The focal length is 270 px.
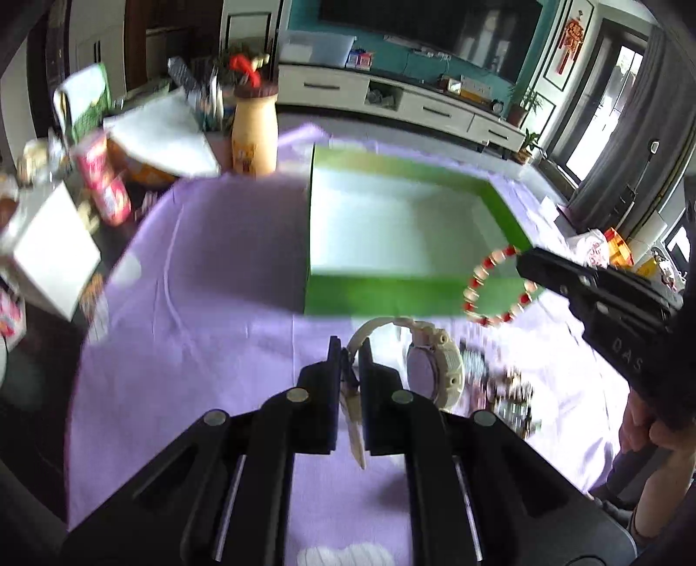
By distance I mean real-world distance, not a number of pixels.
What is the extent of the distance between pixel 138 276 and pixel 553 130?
3269mm

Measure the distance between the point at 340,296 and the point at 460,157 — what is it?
191.3 centimetres

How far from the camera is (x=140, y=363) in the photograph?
18.0cm

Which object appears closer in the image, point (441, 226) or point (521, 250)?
point (521, 250)

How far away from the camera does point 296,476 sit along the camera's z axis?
161 millimetres

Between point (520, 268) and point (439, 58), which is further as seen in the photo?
point (439, 58)

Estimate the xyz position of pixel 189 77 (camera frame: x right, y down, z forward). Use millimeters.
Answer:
(-294, -367, 326)

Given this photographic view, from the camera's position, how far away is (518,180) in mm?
1797

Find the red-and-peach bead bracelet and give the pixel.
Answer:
(496, 288)

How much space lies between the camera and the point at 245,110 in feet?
0.946

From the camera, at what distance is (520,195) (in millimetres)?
545

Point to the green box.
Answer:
(392, 227)

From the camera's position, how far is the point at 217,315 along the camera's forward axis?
228 millimetres

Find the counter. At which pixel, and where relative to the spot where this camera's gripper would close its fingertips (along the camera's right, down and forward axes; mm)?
(196, 305), offset (-147, -6, 98)

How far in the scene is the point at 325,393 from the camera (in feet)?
0.257

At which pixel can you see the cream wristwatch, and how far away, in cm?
[435, 370], 11.6 cm

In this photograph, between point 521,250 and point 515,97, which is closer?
point 521,250

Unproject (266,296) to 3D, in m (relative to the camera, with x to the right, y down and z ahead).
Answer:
(-0.079, 0.020, 0.252)

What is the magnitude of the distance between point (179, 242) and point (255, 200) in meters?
0.119

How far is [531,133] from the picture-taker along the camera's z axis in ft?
6.116

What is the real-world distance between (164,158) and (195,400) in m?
0.280
